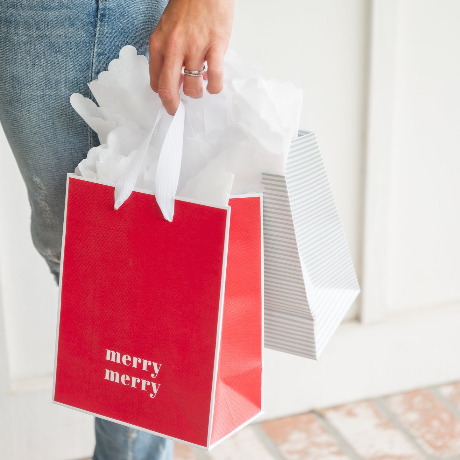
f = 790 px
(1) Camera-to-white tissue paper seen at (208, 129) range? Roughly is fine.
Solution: ~0.82 m
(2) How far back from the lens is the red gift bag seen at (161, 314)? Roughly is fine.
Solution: ~0.80 m
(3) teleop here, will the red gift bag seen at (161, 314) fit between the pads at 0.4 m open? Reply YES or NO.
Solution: YES
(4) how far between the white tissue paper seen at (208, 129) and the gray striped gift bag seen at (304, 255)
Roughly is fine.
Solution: ~0.17 m
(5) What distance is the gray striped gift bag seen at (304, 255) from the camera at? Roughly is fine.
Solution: ~0.86 m
